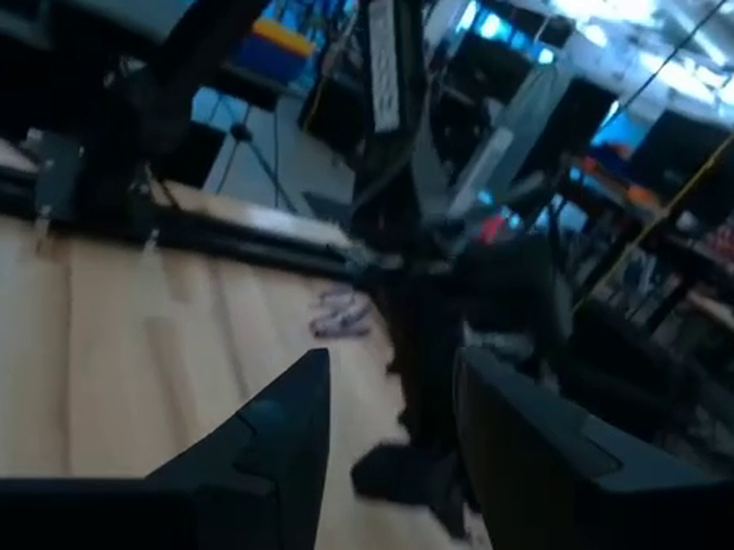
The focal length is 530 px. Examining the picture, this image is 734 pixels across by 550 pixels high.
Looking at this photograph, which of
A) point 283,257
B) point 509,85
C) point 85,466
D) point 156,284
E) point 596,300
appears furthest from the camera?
point 509,85

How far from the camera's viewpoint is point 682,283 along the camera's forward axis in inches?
112.22

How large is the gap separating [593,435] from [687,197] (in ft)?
9.524

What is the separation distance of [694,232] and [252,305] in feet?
8.646

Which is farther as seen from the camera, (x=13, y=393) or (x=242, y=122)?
(x=242, y=122)

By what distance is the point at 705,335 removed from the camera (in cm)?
249.9

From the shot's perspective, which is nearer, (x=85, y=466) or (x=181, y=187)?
(x=85, y=466)

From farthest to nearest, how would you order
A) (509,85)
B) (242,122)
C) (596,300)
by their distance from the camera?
(509,85) > (596,300) > (242,122)

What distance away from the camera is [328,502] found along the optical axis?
1.344ft

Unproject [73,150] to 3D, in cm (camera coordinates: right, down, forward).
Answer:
(-34.7, -14.8, 60.6)

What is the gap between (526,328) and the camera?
351mm

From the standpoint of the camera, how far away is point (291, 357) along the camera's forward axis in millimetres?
543

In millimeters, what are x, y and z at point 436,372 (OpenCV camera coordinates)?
(49, 70, 382)

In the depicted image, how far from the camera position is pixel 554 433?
69 mm

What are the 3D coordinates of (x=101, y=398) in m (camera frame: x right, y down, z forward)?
(-0.198, 0.092, 0.382)

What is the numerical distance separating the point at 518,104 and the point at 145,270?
15.004ft

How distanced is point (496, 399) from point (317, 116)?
493.8 centimetres

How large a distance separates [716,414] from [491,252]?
8.794 ft

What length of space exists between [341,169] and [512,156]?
152.3cm

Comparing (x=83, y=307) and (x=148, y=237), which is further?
(x=148, y=237)

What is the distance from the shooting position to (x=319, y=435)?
85mm

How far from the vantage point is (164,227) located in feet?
1.958

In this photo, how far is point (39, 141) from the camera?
0.606m
